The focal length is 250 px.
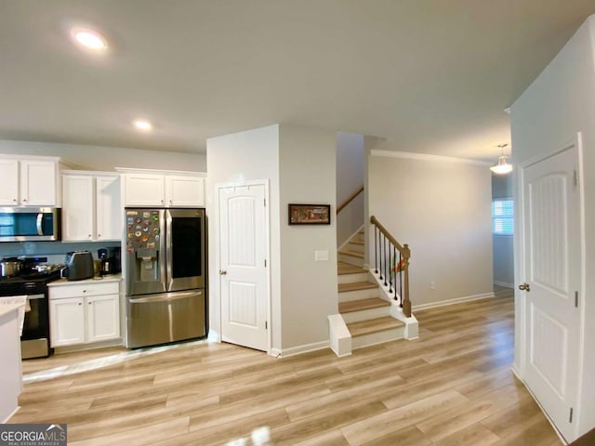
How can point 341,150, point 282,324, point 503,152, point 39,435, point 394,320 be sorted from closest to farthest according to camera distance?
point 39,435 → point 282,324 → point 394,320 → point 503,152 → point 341,150

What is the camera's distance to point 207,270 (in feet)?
11.4

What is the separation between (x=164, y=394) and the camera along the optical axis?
2.33 metres

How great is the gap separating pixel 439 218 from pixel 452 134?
5.71 feet

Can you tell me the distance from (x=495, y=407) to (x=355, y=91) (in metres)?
2.99

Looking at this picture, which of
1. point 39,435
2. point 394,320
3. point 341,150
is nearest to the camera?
point 39,435

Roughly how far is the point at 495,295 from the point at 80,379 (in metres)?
6.91

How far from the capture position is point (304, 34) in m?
1.57

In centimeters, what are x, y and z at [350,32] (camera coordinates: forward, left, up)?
(154, -33, 119)

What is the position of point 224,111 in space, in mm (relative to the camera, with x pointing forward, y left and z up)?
(2643, 775, 1180)

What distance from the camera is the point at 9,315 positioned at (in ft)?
6.91

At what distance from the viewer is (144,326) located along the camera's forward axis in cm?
318

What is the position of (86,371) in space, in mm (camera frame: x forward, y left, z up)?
(2727, 2308, -1625)

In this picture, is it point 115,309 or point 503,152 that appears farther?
point 503,152

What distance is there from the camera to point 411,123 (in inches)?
121

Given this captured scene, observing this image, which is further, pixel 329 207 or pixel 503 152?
pixel 503 152

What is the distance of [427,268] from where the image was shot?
14.8 ft

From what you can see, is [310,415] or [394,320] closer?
[310,415]

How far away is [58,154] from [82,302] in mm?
2177

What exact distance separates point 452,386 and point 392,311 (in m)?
1.27

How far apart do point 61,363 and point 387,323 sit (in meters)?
3.99

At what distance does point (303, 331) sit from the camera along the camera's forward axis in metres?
3.09

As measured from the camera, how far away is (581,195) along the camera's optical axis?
155 cm
